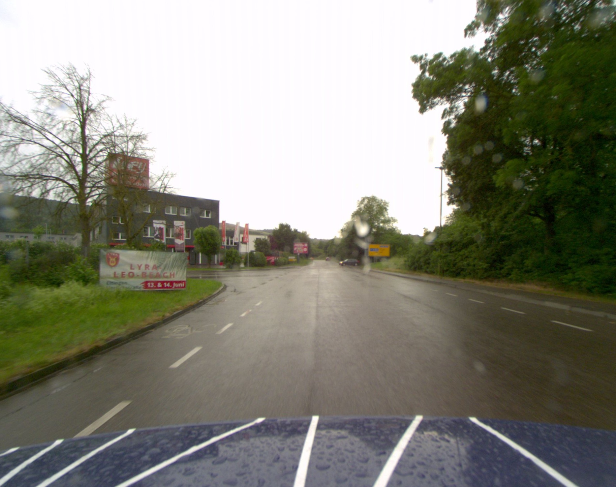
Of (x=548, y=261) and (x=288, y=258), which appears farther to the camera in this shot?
(x=288, y=258)

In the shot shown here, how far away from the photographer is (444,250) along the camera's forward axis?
22.3 meters

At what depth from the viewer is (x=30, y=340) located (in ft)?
20.9

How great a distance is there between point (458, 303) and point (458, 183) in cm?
944

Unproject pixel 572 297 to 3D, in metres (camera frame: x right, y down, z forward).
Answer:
(9.70, 1.98, 10.87)

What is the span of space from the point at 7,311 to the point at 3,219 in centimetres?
727

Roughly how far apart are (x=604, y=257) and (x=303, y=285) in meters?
13.7

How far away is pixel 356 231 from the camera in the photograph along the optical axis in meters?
70.5

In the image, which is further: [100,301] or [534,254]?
[534,254]

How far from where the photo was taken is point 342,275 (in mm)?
27785

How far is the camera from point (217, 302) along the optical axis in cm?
1230

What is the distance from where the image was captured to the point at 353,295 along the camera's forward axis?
43.9ft

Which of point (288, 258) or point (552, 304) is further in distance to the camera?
point (288, 258)

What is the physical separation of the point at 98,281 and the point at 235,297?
5422 millimetres

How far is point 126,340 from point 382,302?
26.3 ft

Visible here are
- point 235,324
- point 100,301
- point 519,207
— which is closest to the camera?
point 235,324

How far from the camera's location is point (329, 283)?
1914cm

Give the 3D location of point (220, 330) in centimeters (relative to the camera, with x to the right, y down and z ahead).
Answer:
(-210, 210, 736)

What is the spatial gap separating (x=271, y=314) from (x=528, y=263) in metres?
12.2

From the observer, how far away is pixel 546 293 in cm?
1186

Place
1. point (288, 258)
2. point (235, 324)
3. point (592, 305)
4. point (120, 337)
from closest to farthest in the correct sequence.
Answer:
point (120, 337)
point (235, 324)
point (592, 305)
point (288, 258)

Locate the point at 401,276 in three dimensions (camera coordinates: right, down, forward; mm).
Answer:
(7939, 2853, 25537)

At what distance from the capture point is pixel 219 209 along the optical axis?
193ft
